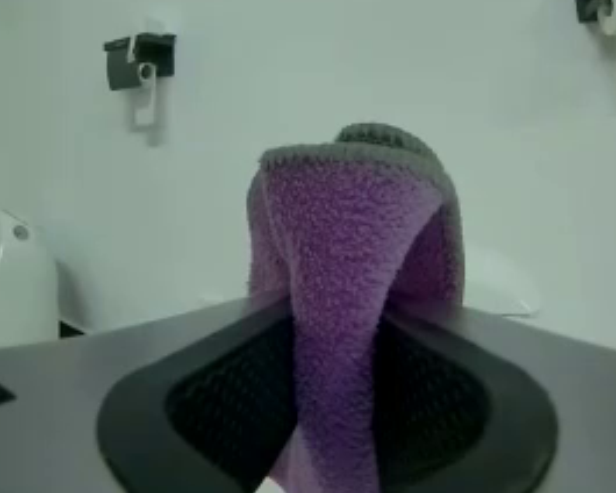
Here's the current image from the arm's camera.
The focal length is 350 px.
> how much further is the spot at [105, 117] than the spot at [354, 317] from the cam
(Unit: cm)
86.8
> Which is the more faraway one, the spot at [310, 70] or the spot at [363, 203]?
spot at [310, 70]
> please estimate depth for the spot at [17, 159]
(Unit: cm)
127.2
